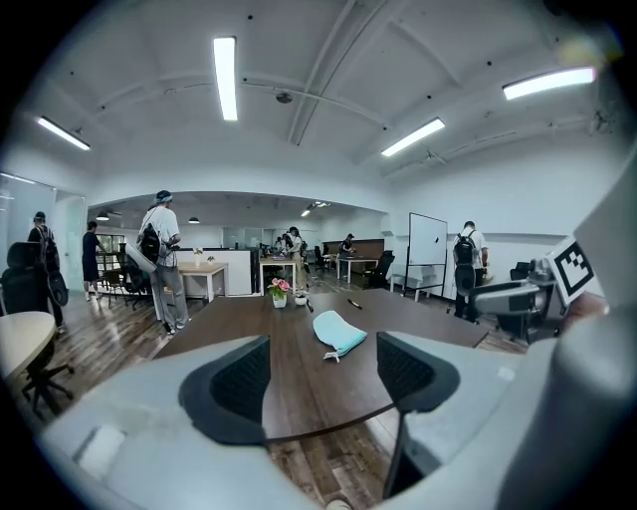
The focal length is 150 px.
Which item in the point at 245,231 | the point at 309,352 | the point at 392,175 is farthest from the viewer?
the point at 245,231

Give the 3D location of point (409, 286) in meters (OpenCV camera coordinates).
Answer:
(1.789, 0.552, 2.868)

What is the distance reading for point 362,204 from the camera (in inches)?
132.69

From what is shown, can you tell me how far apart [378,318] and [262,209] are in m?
4.978

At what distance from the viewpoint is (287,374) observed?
0.312m

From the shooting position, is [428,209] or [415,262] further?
[428,209]

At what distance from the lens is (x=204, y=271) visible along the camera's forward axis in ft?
5.414

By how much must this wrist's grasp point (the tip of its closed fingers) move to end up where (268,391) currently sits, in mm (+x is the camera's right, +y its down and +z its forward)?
(-127, 231, 141)

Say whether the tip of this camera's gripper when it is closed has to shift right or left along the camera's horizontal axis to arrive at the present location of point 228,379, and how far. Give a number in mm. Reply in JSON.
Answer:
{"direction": "left", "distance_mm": 48}

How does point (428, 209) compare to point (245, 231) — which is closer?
point (428, 209)

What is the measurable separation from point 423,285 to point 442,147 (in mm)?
2759

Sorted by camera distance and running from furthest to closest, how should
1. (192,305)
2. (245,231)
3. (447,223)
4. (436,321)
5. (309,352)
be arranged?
(245,231), (447,223), (192,305), (436,321), (309,352)

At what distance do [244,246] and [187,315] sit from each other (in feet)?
10.444

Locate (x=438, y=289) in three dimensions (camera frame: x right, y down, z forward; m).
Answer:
(2.415, 0.620, 2.693)

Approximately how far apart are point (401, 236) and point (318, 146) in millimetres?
2870

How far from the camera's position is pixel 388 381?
6.9 cm

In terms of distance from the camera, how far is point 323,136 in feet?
8.450

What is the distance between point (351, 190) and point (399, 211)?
133.6 centimetres

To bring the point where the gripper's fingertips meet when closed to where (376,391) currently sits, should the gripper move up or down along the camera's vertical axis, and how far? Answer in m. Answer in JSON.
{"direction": "down", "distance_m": 0.236}

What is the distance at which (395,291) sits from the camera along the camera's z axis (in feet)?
11.039

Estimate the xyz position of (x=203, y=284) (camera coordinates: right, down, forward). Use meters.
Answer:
(-2.202, 0.449, 2.313)

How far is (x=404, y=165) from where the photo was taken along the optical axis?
2873mm

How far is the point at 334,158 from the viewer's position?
3.054 metres

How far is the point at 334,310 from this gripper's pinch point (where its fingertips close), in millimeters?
645

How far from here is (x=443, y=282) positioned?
2552 millimetres

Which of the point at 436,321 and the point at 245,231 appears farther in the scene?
the point at 245,231

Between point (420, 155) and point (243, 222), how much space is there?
5.131 meters
